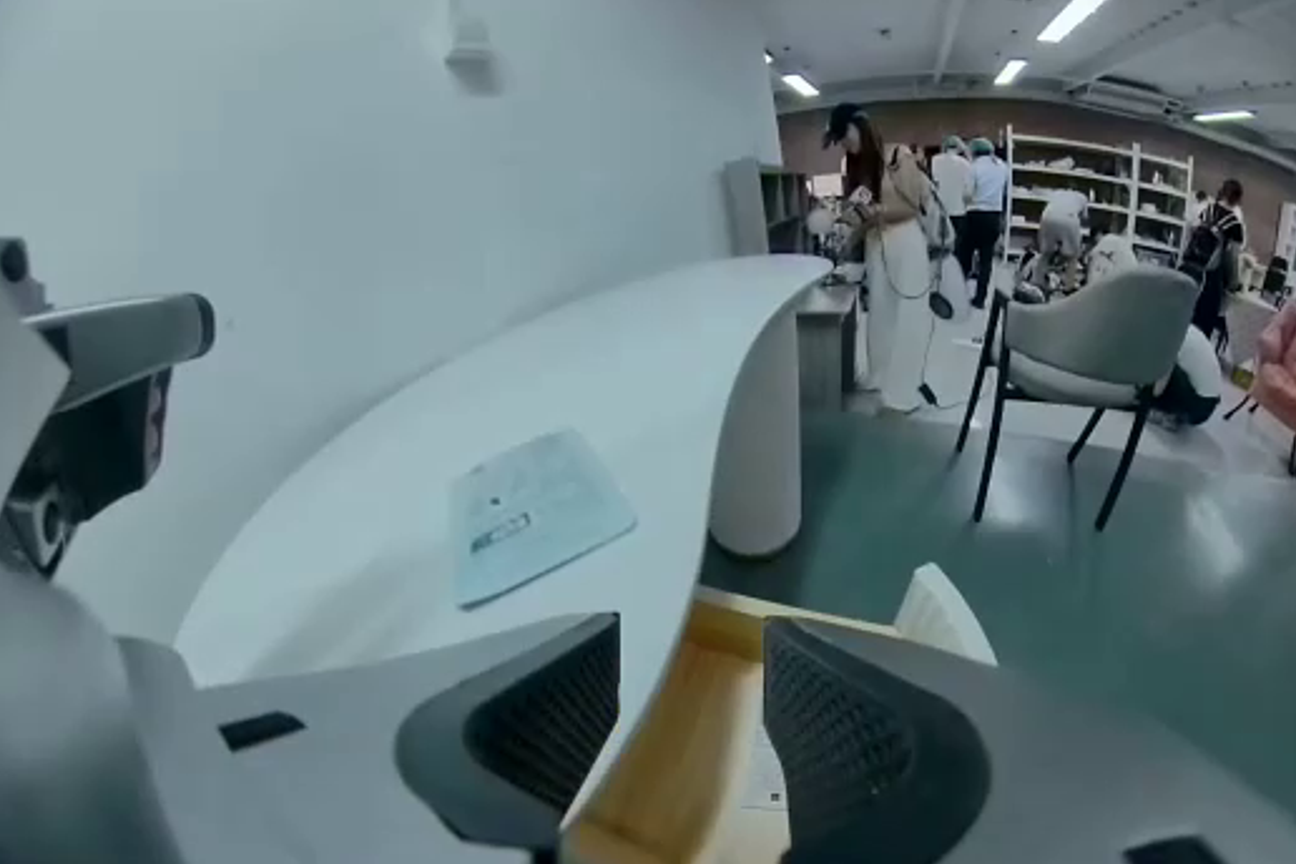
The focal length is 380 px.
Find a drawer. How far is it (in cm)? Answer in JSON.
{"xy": [696, 757], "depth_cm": 28.0}
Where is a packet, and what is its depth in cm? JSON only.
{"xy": [533, 513], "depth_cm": 23.9}
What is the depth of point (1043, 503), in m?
0.960
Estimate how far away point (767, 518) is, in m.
0.949
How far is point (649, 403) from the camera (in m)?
0.342
